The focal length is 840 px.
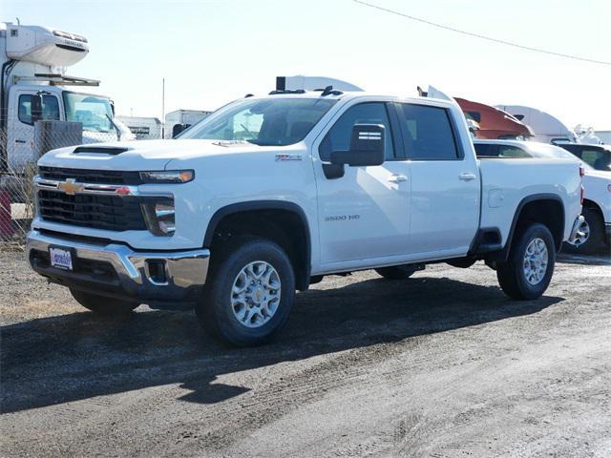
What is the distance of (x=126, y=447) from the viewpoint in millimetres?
4375

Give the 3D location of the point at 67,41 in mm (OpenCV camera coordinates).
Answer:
(-4822, -3798, 16984)

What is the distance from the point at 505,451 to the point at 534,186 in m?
4.90

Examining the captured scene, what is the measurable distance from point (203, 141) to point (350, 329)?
2.07 m

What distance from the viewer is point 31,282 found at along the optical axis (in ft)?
29.1

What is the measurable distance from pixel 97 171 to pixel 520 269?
15.7ft

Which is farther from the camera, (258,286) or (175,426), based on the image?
(258,286)

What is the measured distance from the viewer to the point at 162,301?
596cm

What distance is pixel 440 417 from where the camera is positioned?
500 cm

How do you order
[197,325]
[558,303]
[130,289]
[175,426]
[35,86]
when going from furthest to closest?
[35,86] > [558,303] > [197,325] > [130,289] > [175,426]

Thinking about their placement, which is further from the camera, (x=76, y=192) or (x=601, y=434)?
(x=76, y=192)

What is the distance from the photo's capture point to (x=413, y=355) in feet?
21.2

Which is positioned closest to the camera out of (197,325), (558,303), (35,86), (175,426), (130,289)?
(175,426)

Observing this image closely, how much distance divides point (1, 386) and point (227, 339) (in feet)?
5.48

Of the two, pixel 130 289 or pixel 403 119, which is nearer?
pixel 130 289

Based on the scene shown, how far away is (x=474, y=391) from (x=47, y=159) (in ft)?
12.2

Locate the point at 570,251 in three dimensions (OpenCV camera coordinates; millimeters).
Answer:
(4416, 374, 13984)

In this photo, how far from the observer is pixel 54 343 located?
6.46 meters

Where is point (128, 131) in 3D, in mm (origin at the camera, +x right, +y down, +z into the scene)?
(-3668, -2027, 17375)

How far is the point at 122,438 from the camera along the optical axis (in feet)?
14.8

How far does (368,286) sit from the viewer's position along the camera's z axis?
32.2ft

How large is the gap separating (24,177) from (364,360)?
7086mm

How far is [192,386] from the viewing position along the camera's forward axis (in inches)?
215
